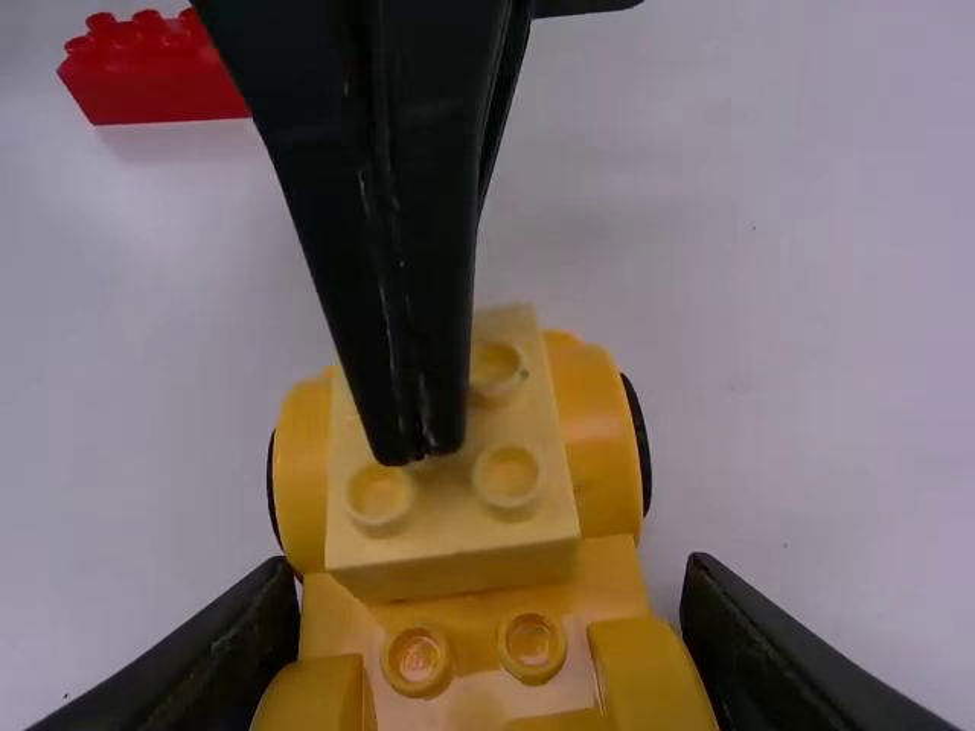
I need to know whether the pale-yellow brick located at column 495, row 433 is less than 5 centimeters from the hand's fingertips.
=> Yep.
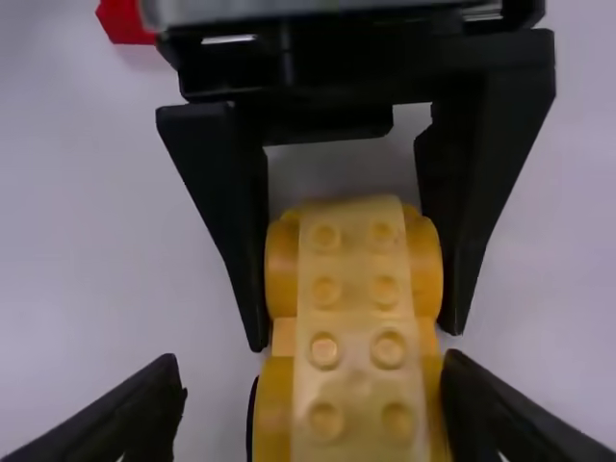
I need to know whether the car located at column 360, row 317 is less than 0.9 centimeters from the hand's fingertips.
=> Nope.
